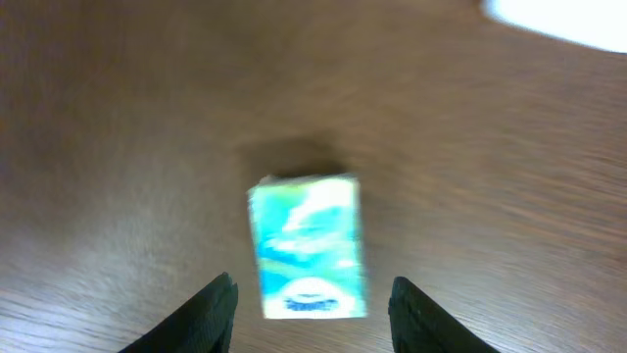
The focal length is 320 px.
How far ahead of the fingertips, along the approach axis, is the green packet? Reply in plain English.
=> That'd be 0.042 m.
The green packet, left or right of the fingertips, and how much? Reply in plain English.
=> Just about 0.007 m to the right.
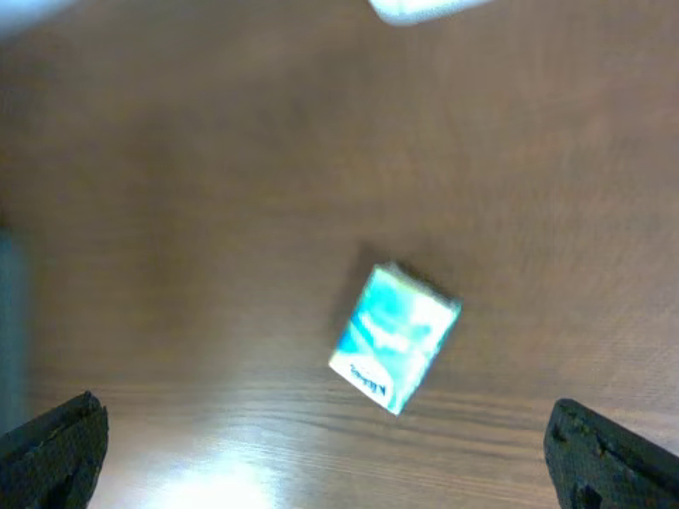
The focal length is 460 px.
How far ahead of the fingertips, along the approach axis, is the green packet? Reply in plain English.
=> That'd be 0.152 m.
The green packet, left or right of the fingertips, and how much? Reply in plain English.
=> Just about 0.045 m to the right.
